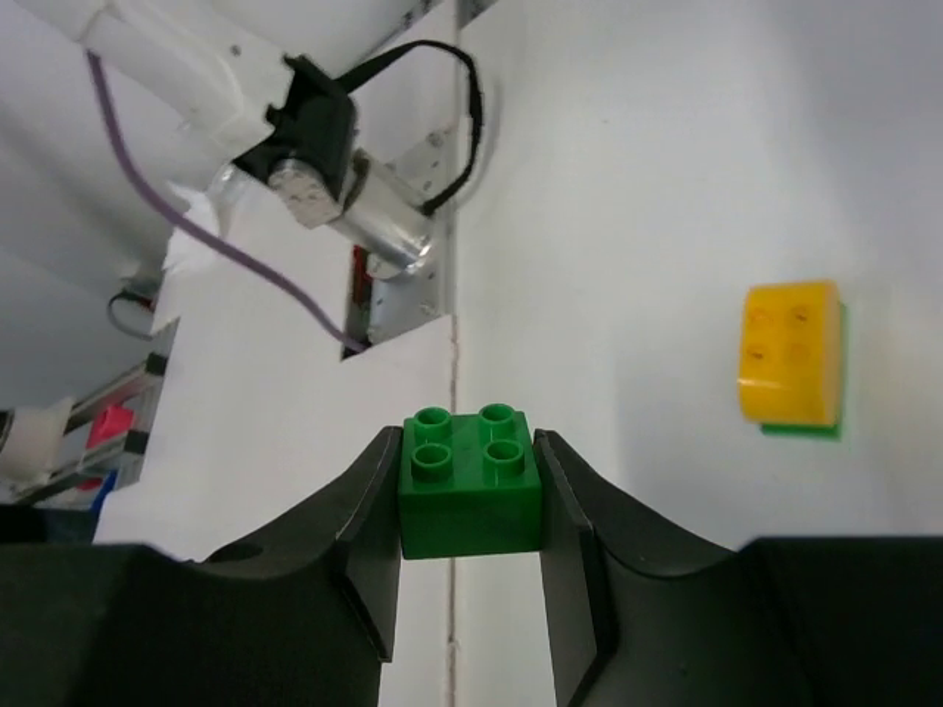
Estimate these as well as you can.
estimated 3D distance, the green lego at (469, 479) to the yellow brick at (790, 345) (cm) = 17
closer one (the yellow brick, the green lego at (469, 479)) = green lego
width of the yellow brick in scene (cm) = 4
